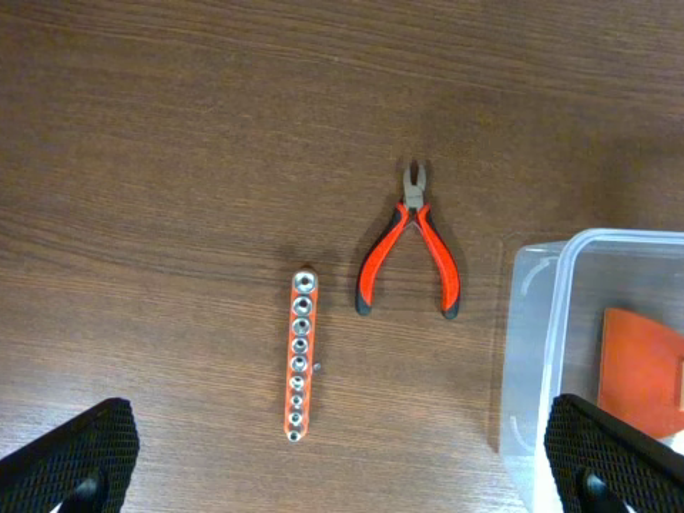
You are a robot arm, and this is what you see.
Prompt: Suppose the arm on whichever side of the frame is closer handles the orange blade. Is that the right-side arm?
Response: Yes

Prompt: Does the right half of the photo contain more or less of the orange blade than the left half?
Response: More

